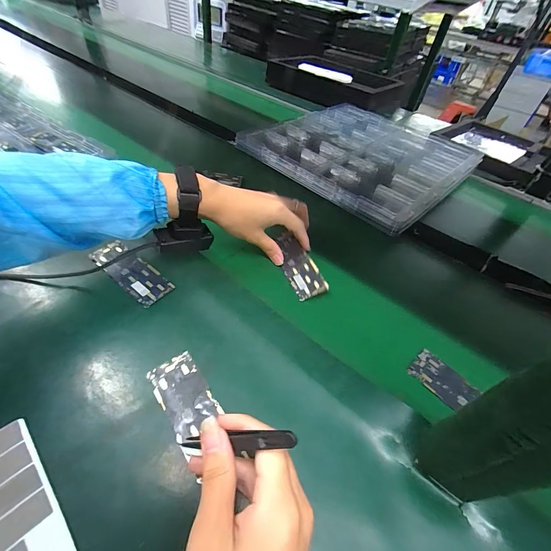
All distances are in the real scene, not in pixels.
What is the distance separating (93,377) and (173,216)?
196mm

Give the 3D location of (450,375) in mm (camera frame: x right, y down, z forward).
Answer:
(200, 114, 329)

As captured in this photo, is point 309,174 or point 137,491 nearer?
point 137,491

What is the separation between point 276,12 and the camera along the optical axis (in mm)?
1222

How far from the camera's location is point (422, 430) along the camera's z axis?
26.9cm

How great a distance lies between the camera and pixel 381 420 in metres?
0.277

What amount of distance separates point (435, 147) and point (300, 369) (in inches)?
26.88

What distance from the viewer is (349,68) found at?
104.7cm

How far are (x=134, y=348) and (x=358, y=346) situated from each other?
0.826 ft

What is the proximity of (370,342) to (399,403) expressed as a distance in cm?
7.5

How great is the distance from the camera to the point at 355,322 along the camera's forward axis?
363mm

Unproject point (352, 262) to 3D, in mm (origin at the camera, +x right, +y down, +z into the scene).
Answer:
(142, -24, 535)

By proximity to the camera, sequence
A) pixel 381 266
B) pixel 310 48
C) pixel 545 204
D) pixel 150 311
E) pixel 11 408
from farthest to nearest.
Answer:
pixel 310 48 → pixel 545 204 → pixel 381 266 → pixel 150 311 → pixel 11 408

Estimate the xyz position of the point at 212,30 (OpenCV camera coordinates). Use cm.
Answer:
(-32.5, -127.1, 150.0)

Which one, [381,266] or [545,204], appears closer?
[381,266]

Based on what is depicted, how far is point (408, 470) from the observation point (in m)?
0.255

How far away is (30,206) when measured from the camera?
0.258 metres

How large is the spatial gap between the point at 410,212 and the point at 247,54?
4.275ft

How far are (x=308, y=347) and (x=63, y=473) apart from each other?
0.243 meters

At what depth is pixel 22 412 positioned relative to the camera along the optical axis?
10.25 inches

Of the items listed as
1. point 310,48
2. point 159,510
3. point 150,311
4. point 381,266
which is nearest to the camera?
point 159,510

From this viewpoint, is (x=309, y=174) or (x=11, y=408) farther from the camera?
(x=309, y=174)

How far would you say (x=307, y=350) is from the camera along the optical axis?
0.322m
